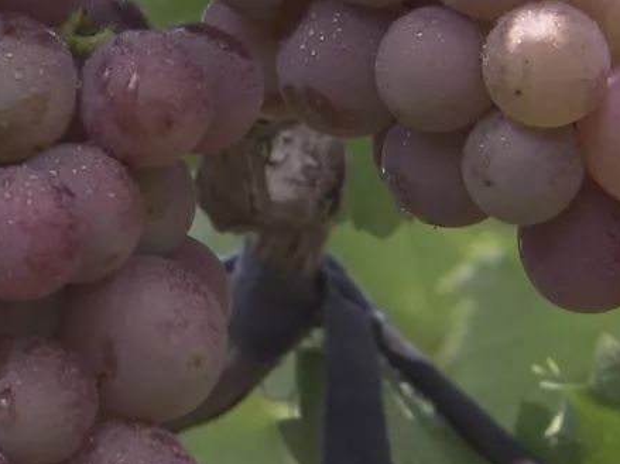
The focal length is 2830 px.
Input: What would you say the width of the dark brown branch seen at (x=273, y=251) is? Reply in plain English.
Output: The dark brown branch seen at (x=273, y=251) has a width of 2.1 centimeters.
